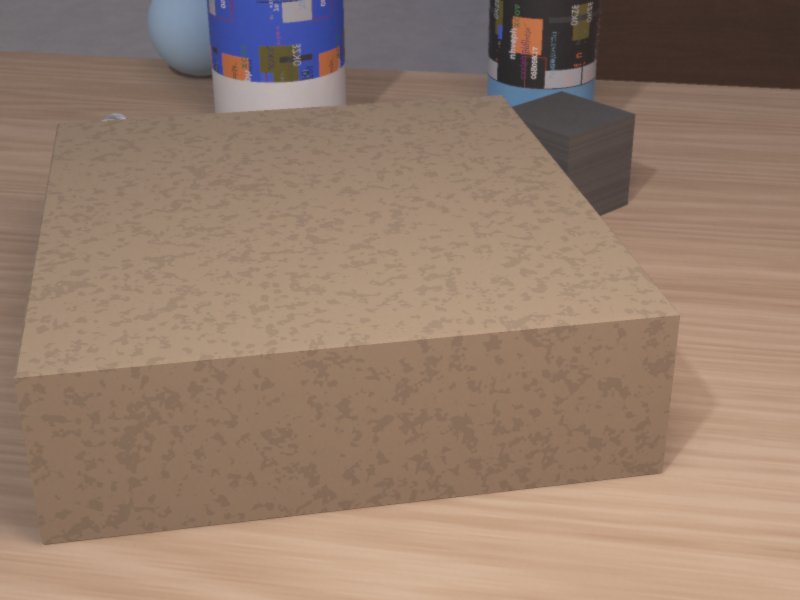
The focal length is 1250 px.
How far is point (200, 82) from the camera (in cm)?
81.3
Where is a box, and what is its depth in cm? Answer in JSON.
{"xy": [326, 319], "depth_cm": 39.4}
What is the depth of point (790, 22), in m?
2.191
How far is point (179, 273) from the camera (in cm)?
42.3
